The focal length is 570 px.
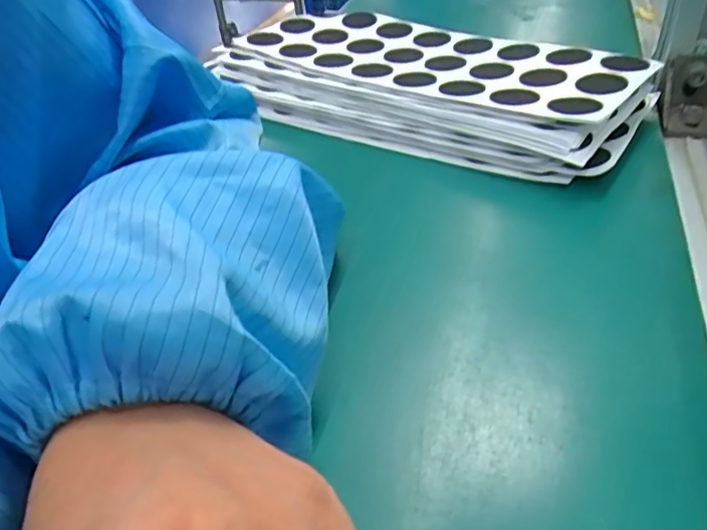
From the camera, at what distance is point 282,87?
1.386 ft

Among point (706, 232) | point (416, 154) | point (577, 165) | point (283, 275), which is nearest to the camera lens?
point (283, 275)

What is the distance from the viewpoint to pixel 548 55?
0.387 meters

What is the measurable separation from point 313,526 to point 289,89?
345 millimetres

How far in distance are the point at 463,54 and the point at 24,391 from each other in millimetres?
370

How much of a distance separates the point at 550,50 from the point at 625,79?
7.1 centimetres

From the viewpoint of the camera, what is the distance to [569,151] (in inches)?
12.56

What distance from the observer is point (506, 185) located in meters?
0.339

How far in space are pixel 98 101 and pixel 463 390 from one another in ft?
0.639

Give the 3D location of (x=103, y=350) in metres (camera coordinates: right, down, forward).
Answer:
(-0.066, 0.023, 0.150)

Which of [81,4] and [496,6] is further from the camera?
[496,6]

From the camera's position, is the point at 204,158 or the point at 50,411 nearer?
the point at 50,411

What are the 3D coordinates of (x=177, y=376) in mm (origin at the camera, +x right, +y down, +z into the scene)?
(-48, 31, 155)

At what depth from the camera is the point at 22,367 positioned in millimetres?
154

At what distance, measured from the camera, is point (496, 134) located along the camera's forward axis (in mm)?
337

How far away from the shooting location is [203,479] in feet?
0.430

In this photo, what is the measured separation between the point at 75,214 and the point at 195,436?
9.7 cm

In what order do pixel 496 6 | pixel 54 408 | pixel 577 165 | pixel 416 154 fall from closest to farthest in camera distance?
1. pixel 54 408
2. pixel 577 165
3. pixel 416 154
4. pixel 496 6

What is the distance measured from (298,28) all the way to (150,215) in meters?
0.333

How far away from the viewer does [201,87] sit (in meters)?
0.259

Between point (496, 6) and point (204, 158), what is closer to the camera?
point (204, 158)

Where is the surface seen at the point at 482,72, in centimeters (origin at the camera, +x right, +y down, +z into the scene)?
(8.8, -13.1, 38.4)

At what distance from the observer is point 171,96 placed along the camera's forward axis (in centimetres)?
26.3
